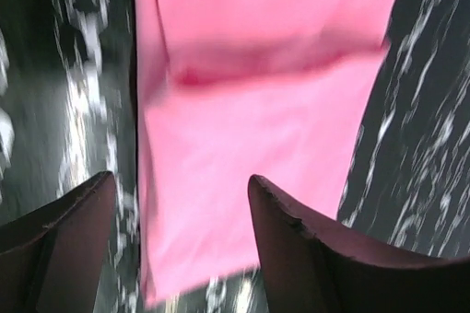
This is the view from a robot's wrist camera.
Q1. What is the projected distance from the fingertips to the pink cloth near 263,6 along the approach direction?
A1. 6.1 in.

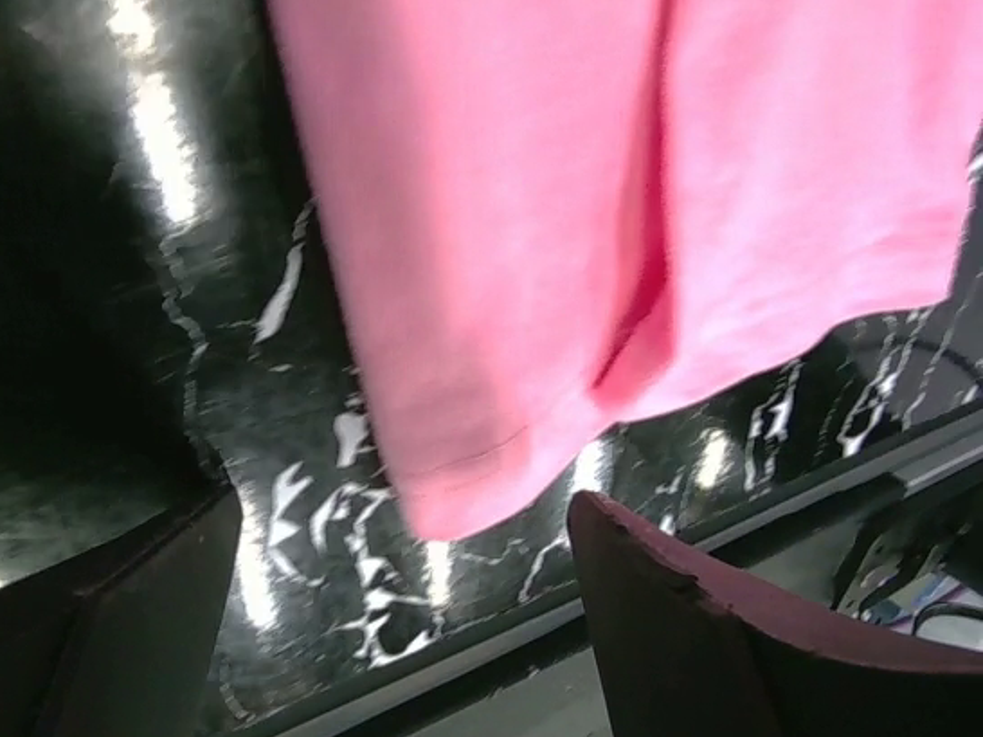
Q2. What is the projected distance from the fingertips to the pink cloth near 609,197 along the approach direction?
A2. 1.9 in.

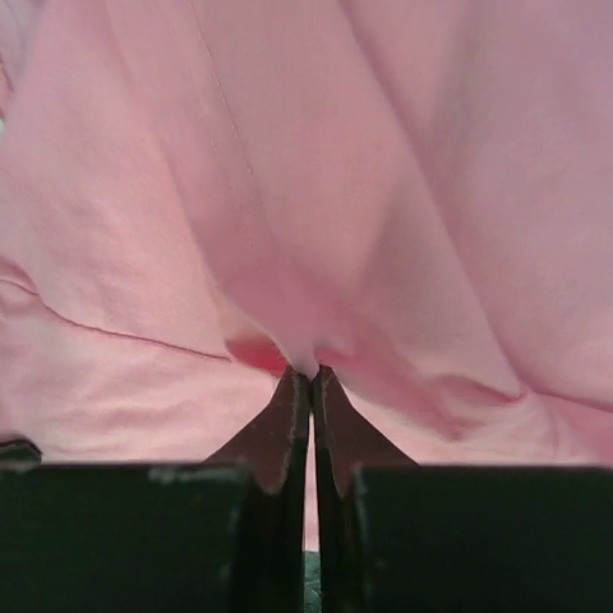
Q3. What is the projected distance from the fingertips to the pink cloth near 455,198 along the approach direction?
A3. 1.3 in.

